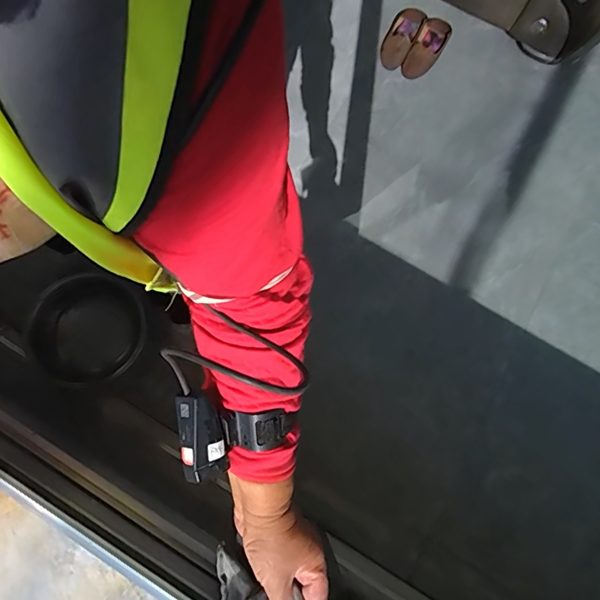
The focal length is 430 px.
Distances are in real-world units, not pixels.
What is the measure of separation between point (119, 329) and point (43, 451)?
591 mm

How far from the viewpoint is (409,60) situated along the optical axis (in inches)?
54.42

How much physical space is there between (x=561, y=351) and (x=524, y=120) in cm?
74.5

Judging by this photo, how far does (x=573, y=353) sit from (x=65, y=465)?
1274mm

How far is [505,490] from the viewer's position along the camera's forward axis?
3.552ft

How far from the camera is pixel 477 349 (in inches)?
47.01

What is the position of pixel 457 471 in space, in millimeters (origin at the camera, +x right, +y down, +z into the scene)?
(398, 434, 1091)

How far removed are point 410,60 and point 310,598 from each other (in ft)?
4.831

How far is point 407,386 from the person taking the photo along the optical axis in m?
1.171

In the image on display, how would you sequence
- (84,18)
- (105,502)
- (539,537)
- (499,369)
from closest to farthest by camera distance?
1. (84,18)
2. (105,502)
3. (539,537)
4. (499,369)

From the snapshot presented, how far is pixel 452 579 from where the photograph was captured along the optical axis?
3.632 feet

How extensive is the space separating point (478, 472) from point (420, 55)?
1.247 meters

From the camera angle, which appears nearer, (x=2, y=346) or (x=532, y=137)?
(x=2, y=346)

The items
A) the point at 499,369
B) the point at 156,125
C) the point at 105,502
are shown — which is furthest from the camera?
the point at 499,369

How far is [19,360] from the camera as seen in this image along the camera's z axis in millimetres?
1084

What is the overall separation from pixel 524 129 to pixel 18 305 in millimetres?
1558

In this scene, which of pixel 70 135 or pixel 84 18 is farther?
pixel 70 135

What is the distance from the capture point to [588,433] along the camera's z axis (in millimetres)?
1162

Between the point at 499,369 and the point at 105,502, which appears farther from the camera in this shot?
the point at 499,369

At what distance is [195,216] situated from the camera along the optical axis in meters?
0.230

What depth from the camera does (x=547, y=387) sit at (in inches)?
47.13

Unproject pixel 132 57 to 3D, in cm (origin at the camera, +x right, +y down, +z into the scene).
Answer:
(-5.7, -8.2, 14.6)

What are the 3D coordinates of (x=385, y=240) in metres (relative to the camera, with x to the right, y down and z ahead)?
(0.252, -0.176, 1.276)
